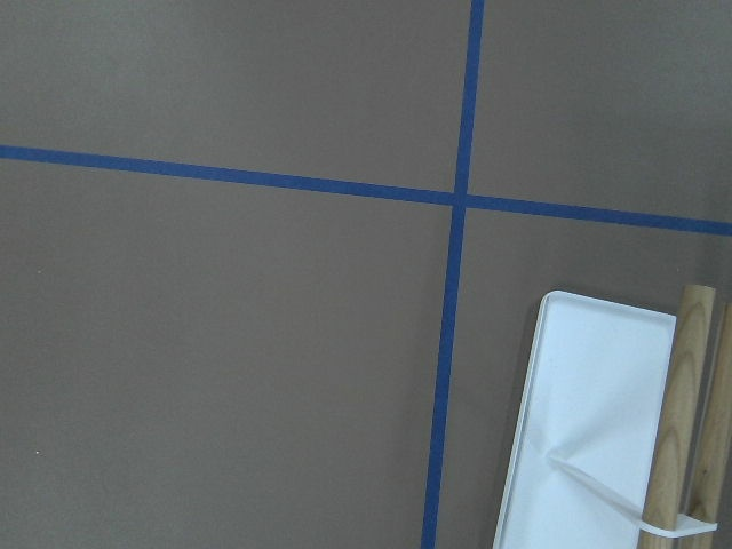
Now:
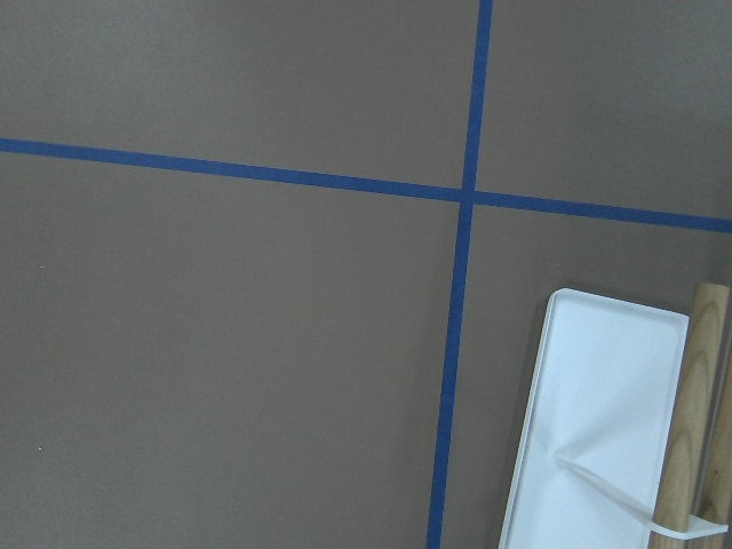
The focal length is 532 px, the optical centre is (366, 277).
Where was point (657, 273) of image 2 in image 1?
[647, 275]
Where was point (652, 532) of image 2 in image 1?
[641, 531]
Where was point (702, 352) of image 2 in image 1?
[689, 353]
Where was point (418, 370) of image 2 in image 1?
[412, 372]
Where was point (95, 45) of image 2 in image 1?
[91, 52]
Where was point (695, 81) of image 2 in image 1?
[684, 85]
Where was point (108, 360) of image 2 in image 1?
[104, 364]
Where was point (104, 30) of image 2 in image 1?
[100, 37]
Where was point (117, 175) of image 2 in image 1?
[113, 181]
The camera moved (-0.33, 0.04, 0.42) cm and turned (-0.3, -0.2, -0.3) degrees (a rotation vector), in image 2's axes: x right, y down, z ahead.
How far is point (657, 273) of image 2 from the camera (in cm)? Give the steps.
In image 1: (647, 275)
Lens distortion: small
Corrected for the turn = (647, 275) rotated by (0.3, 0.2, 0.3) degrees = (649, 274)
Parallax in x = 649 - 657 = -8 px, too small to triangulate
Estimated depth ≈ 39.2 cm
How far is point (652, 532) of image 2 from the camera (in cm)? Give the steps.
In image 1: (641, 531)
Lens distortion: small
Corrected for the turn = (641, 531) rotated by (0.3, 0.2, 0.3) degrees = (641, 529)
Parallax in x = 641 - 652 = -11 px
Pixels from centre = 641 - 366 = 275 px
Depth = (focal length × move right - pixels from centre × move ahead) / parallax = (532 × (-0.33) - 275 × 0.42) / (-11) = (-175.56 - 115.5) / (-11) = -291.06 / (-11) = 26.5 cm
